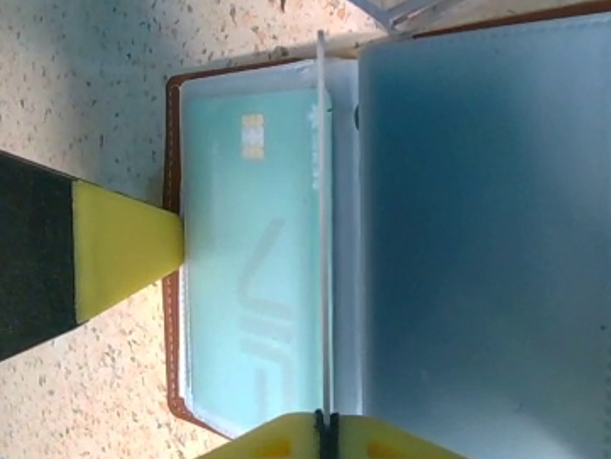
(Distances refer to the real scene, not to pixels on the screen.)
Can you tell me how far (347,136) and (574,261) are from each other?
0.053 metres

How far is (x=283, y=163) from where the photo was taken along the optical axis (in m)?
0.150

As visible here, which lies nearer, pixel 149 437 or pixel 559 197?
pixel 559 197

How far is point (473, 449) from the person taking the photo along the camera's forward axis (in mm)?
120

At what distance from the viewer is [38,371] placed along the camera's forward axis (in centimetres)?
30.8

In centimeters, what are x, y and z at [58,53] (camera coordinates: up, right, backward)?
(6.9, -9.6, -25.7)

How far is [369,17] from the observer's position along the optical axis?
0.471 ft

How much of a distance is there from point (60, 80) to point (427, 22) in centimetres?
17.5

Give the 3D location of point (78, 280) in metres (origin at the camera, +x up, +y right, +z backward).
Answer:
(-0.012, -0.055, -0.163)

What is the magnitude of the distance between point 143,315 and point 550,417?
15.6 centimetres

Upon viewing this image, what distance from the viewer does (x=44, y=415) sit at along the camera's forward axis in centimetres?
30.8

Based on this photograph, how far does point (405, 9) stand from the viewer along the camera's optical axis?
5.33 inches

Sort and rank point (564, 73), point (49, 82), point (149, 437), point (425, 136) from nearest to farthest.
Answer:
point (564, 73) < point (425, 136) < point (149, 437) < point (49, 82)

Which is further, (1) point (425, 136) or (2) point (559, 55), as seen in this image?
(1) point (425, 136)

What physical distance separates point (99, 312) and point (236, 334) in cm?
3.4

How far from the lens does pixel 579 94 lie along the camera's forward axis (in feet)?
0.320

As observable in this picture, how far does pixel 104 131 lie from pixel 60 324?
9.5 centimetres

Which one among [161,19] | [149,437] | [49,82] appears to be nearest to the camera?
[161,19]

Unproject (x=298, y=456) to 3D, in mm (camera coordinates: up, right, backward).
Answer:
(-27, -1, -79)

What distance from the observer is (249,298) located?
166 mm

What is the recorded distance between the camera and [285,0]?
0.531ft

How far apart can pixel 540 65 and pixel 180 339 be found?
0.444 ft

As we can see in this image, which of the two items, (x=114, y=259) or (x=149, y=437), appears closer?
(x=114, y=259)
